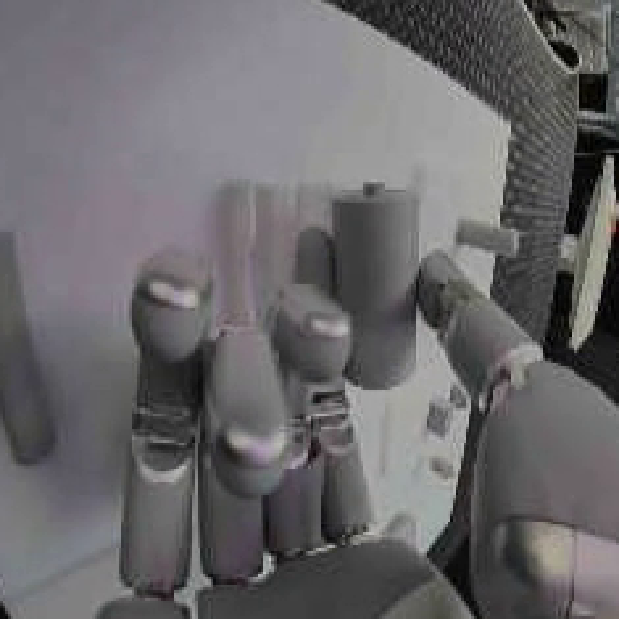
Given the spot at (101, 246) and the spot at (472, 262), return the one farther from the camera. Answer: spot at (472, 262)
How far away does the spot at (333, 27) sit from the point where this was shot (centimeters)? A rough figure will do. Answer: 14
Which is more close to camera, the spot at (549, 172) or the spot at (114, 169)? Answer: spot at (114, 169)
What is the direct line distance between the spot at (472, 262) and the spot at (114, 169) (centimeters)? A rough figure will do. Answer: 25
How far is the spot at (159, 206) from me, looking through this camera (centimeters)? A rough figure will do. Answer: 11
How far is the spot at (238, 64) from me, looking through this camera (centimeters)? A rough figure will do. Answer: 12
